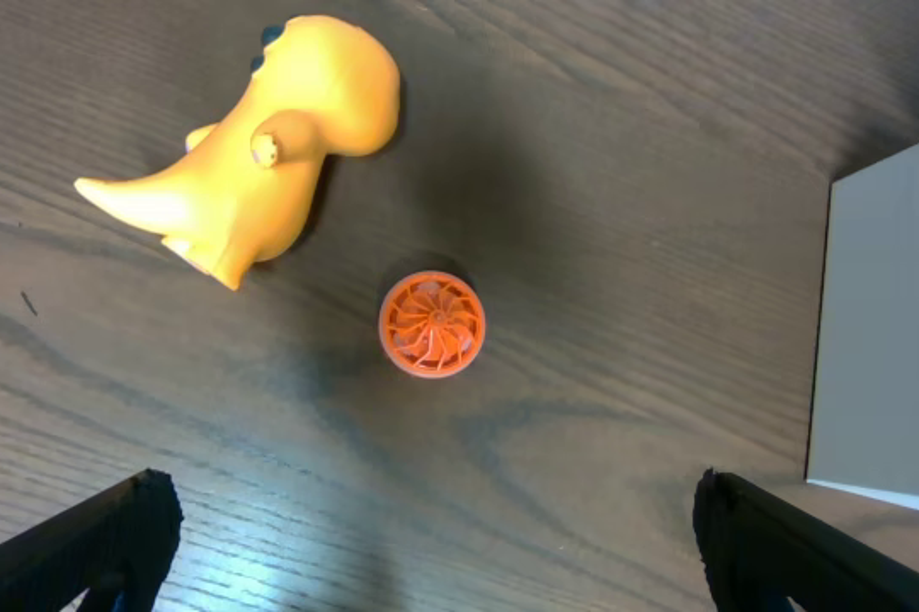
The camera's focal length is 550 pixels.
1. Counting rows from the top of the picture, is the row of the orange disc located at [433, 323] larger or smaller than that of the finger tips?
Smaller.
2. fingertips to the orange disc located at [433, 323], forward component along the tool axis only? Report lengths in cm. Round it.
Around 16 centimetres.
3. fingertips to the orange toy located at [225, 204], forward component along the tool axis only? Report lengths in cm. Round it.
Around 15 centimetres.
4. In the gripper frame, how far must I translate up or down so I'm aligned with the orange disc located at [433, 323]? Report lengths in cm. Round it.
5 centimetres down.
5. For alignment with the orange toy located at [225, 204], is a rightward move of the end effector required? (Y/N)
N.
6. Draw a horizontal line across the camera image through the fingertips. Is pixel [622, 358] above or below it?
Above.
